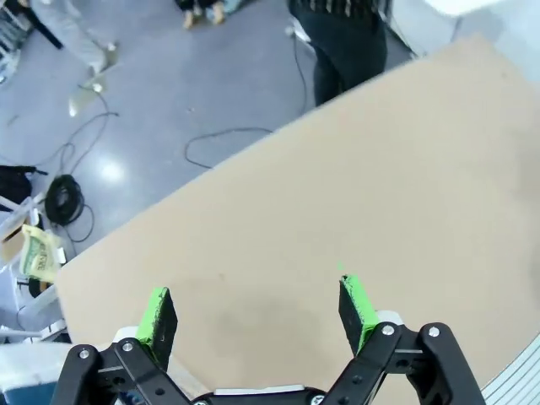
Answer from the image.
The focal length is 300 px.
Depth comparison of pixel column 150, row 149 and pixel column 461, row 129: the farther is pixel column 150, row 149.
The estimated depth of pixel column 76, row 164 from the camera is 6.3 feet.
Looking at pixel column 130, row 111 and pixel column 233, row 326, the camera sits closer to pixel column 233, row 326.
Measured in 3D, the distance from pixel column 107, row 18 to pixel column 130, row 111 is 6.1 feet.
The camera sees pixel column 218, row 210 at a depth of 1.8 feet.
